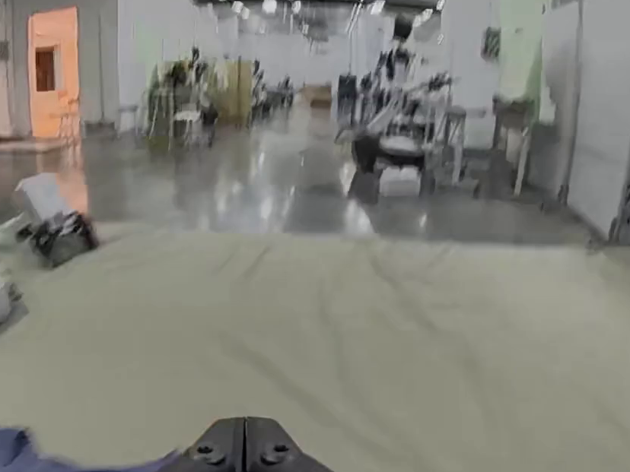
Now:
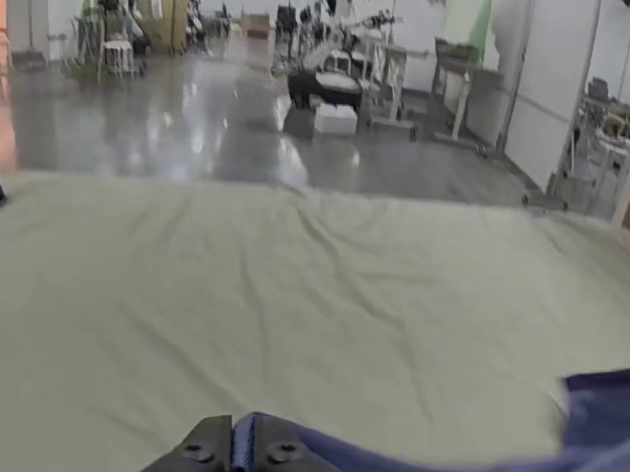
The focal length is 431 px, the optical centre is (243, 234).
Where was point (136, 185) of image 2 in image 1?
[218, 236]
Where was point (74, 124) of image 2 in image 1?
[146, 190]
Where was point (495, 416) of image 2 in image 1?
[552, 416]
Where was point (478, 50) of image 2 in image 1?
[534, 104]
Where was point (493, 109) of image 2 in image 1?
[553, 161]
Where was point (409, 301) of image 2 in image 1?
[471, 325]
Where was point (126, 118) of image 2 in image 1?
[196, 185]
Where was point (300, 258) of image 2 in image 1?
[370, 292]
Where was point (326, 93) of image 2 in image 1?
[391, 156]
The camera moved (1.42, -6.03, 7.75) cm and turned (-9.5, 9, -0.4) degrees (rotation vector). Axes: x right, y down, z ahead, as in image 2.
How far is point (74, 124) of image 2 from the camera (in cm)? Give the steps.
In image 1: (146, 190)
Lens distortion: too large to triangulate
Depth ≈ 326.2 cm
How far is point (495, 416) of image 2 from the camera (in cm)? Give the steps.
In image 1: (552, 416)
Lens distortion: too large to triangulate
Depth ≈ 41.9 cm
